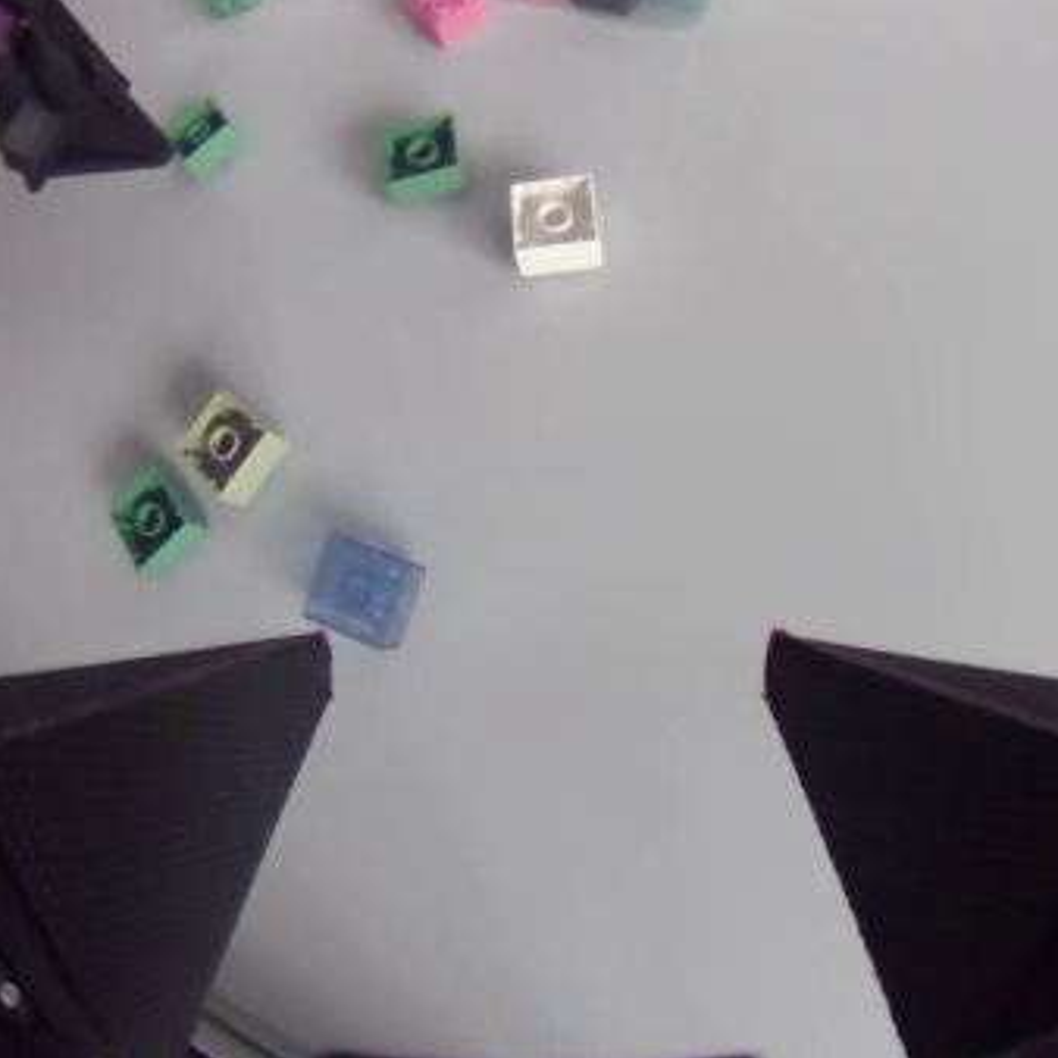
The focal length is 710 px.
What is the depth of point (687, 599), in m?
0.239
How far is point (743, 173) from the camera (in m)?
0.273
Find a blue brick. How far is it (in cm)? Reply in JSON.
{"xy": [367, 586], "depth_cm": 23.0}
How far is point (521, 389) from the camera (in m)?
0.262
